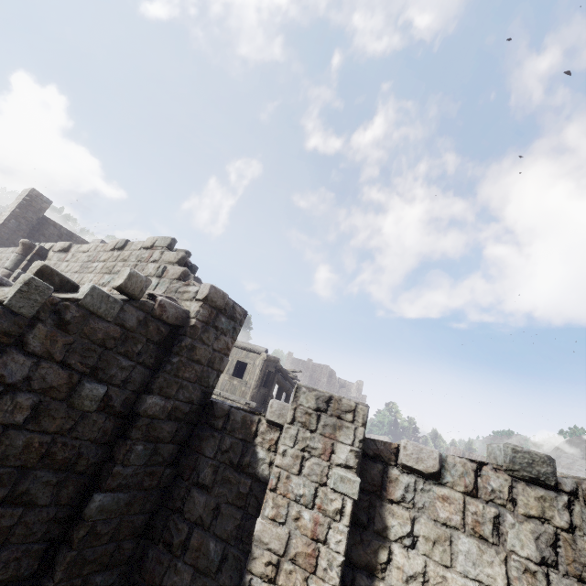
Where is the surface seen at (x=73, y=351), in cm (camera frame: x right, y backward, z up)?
(-309, -413, -82)

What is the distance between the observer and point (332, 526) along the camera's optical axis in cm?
418

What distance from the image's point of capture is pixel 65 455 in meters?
4.12

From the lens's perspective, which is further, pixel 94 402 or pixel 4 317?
pixel 94 402

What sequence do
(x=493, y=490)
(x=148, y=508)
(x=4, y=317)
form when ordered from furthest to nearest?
(x=148, y=508), (x=493, y=490), (x=4, y=317)

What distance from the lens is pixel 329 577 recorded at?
393 centimetres

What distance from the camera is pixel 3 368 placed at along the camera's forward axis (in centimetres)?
353

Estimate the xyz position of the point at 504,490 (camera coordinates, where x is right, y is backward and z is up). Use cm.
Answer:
(309, -429, -289)

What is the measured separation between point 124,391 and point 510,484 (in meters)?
6.07

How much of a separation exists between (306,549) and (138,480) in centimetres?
282

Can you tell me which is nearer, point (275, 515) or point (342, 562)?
point (342, 562)

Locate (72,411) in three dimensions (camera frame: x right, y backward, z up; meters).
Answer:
(-3.13, -4.16, -1.69)

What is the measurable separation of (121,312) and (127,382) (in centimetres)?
116

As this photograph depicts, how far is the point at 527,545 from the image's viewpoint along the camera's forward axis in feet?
13.1

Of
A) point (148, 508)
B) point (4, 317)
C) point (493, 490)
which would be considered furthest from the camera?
point (148, 508)

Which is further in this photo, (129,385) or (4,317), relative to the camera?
(129,385)

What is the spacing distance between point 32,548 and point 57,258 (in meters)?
9.71

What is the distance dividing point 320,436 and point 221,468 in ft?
6.42

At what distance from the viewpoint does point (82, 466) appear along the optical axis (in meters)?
4.31

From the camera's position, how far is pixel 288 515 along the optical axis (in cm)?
434

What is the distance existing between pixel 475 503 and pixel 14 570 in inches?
246

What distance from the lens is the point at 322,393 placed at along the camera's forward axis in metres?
5.07

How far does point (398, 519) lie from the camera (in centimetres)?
438
